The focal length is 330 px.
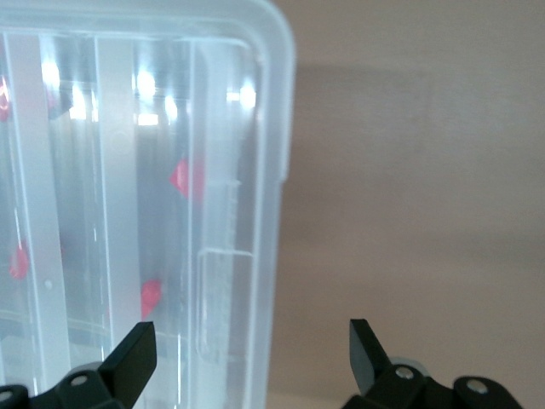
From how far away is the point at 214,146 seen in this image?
10.63 inches

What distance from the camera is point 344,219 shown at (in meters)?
0.39

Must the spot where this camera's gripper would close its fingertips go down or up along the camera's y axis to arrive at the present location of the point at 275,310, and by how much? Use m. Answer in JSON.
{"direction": "down", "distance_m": 0.074}

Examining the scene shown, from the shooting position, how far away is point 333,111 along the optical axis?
14.17 inches

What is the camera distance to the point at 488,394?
91mm

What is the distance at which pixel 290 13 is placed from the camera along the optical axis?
340 mm

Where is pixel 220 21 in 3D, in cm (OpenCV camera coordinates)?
(-3.0, -10.2, 18.1)

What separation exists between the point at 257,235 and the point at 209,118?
0.10m

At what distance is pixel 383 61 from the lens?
1.124 feet

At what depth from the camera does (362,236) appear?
38.7cm

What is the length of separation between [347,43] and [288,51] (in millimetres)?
198

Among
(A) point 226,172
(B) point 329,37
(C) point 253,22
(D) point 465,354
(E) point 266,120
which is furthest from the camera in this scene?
(D) point 465,354

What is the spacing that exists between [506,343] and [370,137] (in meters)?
0.30

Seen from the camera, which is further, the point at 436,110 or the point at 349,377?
the point at 349,377

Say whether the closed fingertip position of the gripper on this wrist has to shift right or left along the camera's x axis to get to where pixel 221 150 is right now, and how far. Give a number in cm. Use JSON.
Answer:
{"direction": "left", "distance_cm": 3.2}

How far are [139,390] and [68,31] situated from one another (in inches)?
11.61

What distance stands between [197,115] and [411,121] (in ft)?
0.74

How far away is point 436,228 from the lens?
1.225 ft

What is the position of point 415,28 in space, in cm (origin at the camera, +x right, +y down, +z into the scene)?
(14.3, -18.0, 33.1)

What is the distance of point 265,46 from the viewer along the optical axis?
17.8cm

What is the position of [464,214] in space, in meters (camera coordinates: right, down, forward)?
(0.212, 0.009, 0.366)

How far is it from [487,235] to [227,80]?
33.0 centimetres

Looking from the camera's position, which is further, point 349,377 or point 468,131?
point 349,377

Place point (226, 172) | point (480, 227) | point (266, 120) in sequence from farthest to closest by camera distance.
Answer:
1. point (480, 227)
2. point (226, 172)
3. point (266, 120)

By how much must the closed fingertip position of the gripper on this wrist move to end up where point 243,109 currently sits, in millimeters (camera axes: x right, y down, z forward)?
(-10, -124, 57)

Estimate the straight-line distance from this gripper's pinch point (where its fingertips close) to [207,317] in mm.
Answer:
157
